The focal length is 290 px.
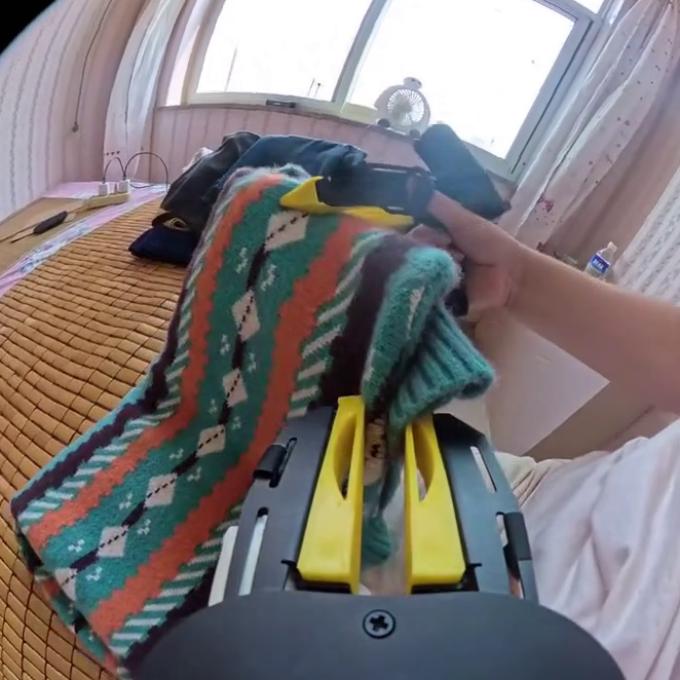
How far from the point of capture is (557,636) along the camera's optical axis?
0.024m

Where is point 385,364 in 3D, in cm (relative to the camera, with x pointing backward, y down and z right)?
(-10.1, 0.8, 1.6)

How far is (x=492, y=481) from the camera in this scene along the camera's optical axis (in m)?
0.070

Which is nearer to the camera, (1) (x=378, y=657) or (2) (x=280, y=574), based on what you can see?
(1) (x=378, y=657)

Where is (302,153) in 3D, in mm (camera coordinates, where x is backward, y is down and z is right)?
(-581, -410, -95)

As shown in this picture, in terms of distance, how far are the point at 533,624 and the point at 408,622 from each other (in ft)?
0.084

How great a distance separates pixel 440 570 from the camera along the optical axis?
4.9 centimetres

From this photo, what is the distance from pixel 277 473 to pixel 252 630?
4.8 centimetres

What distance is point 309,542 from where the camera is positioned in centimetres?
5.9

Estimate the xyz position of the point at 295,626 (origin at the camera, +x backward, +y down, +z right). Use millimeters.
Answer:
(-37, 52, -11)

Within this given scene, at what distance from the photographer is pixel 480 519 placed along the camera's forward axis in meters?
0.059

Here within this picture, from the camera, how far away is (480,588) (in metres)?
0.043

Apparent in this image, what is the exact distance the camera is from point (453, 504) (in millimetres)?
65

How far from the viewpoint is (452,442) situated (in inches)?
3.40

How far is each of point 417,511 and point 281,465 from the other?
1.72 inches

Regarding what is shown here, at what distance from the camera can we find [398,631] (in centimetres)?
3.4

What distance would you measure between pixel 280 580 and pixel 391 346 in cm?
7.9

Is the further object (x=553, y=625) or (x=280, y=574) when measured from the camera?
(x=280, y=574)

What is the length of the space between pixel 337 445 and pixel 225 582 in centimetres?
5.4

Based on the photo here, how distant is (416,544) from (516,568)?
26mm
